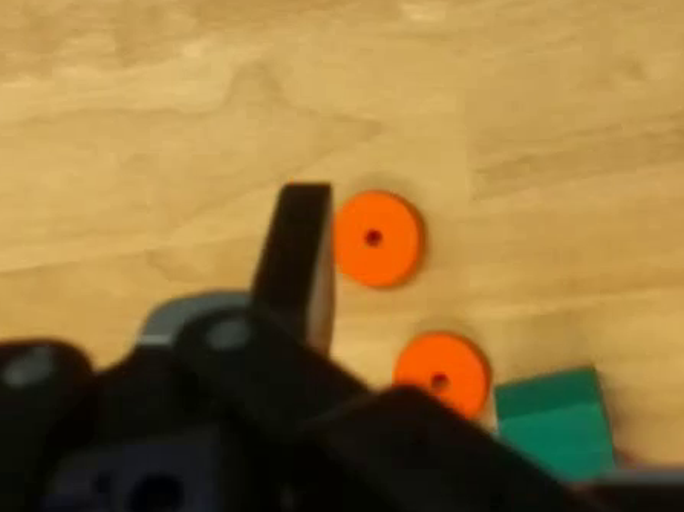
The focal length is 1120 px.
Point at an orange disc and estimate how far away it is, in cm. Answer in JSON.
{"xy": [447, 352], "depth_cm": 42.9}
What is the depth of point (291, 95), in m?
0.46
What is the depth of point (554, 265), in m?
0.44
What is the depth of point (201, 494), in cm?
11.5
